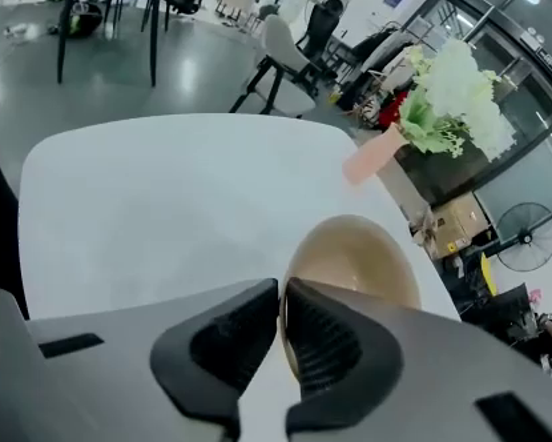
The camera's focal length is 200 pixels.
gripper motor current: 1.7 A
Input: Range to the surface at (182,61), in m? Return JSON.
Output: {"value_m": 1.48}
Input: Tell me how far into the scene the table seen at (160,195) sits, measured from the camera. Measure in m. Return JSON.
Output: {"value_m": 0.19}
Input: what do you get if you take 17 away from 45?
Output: 45 minus 17 is 28.
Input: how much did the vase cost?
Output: can't tell from a photo
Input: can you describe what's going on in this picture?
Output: a gripper with black fingers is holding the edge of a tan, bowl-like object over a white table with rounded corners. a pinkish vase with white flowers and green leaves stands on the table too. behind it there's a cluttered room with chairs, cardboard boxes and a fan.
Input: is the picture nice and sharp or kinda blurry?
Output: it's a bit soft and blurry overall, especially around the gripper.
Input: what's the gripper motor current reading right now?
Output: the gripper motor current is 1.7 A.
